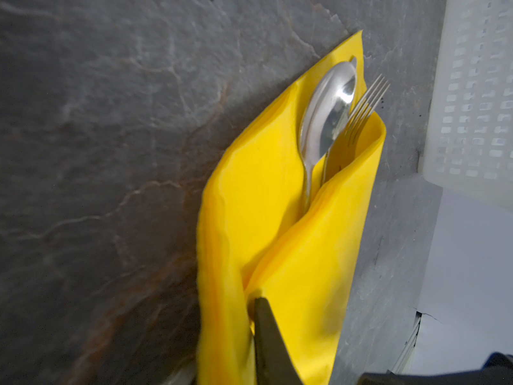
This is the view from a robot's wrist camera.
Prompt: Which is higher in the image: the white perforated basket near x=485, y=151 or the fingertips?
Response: the white perforated basket near x=485, y=151

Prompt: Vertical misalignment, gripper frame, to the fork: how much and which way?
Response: 5.5 cm up

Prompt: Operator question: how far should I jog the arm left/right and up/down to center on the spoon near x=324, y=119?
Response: 3.9 cm right and 7.0 cm up

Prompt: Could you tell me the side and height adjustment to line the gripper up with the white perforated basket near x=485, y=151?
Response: 24.8 cm right and 2.2 cm up

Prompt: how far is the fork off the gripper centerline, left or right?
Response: 7.1 cm right

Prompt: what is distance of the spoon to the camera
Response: 9.9 cm

